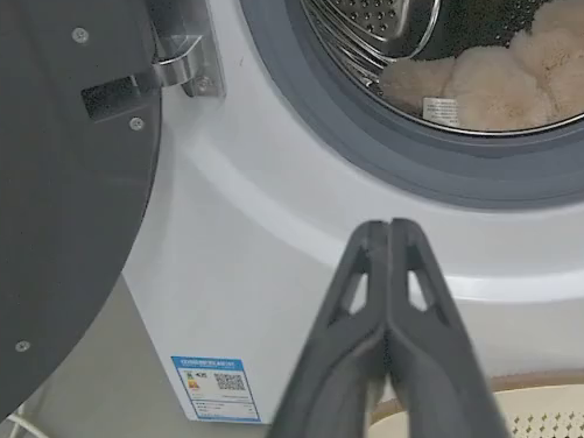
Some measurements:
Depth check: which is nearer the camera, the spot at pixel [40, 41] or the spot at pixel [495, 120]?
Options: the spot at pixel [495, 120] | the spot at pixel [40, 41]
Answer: the spot at pixel [40, 41]
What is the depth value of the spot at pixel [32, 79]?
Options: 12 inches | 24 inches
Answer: 12 inches
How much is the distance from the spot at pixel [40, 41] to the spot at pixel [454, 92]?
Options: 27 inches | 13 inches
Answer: 13 inches
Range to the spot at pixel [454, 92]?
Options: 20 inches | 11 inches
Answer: 20 inches
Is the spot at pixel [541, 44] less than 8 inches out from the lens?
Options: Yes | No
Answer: No
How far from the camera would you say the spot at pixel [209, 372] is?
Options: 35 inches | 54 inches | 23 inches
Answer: 23 inches
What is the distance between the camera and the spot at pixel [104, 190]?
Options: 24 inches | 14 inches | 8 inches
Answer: 14 inches
